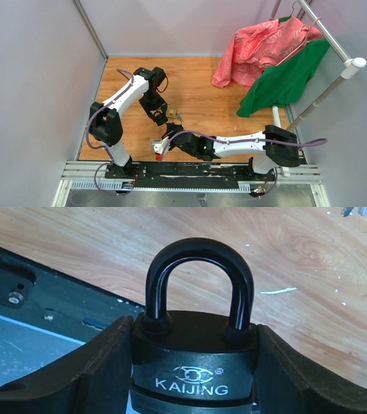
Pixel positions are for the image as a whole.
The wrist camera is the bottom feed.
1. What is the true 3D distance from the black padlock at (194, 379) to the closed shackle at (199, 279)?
Straight line: 18.7 cm.
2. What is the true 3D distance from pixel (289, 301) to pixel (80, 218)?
Straight line: 21.3 cm.
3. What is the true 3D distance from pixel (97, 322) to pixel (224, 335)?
Straight line: 28.7 cm.
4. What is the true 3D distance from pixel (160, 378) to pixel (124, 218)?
Straight line: 15.6 cm.
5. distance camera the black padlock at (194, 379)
The camera is 13.8 cm from the black padlock at (194, 379).
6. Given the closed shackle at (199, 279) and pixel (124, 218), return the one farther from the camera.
The closed shackle at (199, 279), I'd say.
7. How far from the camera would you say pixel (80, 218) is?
It's roughly 26.0 cm from the lens.
